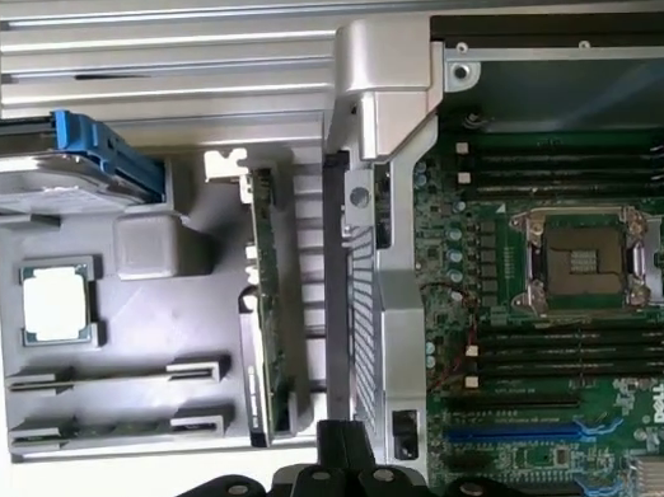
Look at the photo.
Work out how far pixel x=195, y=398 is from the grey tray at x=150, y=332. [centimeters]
About 5.7 cm
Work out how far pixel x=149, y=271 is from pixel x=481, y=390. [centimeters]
About 24.6 cm
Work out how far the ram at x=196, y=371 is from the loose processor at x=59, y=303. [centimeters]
About 10.7 cm
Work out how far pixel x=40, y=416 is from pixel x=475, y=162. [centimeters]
About 35.6 cm
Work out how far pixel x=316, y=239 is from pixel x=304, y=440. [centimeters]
About 14.5 cm
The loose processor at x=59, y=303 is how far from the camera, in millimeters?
About 333 mm
